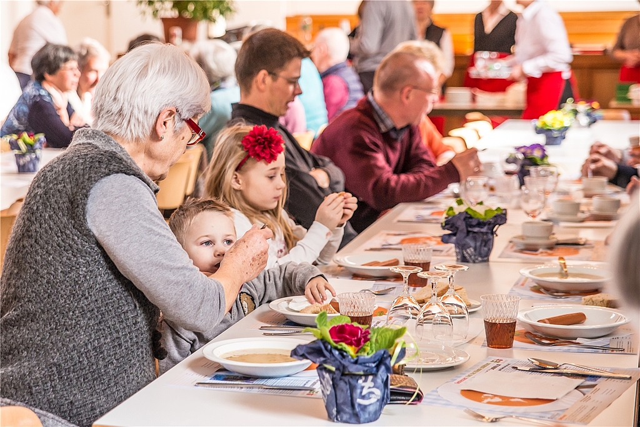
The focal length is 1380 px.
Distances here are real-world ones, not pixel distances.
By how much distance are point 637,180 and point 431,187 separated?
3.09ft

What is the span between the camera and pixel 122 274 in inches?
116

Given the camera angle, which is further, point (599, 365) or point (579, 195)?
point (579, 195)

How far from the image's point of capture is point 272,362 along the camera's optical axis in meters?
2.64

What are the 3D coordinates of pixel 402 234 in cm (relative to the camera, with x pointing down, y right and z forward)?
(8, 30, 507)

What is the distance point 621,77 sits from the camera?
15.8 metres

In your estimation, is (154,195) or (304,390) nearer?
(304,390)

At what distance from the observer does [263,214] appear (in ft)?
15.6

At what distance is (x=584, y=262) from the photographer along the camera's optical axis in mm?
4227

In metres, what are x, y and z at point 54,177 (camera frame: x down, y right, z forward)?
(-0.07, -0.55, 2.88)

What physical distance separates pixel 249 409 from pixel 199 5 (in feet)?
44.9

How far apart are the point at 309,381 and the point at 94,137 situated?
84cm

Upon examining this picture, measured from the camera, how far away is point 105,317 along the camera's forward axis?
290cm

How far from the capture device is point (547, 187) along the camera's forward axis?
572 centimetres

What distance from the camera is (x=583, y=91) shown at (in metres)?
18.8

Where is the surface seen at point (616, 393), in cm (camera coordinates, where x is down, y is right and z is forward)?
(32, 52, 242)

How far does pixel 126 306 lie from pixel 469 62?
53.3ft

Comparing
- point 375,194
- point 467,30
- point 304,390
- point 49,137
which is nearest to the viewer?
point 304,390

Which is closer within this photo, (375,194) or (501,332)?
(501,332)

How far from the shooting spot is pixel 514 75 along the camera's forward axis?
14.4 m

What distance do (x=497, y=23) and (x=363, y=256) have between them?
1193cm

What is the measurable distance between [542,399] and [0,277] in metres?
1.34

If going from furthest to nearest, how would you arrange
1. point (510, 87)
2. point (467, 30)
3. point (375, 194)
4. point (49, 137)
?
1. point (467, 30)
2. point (510, 87)
3. point (49, 137)
4. point (375, 194)
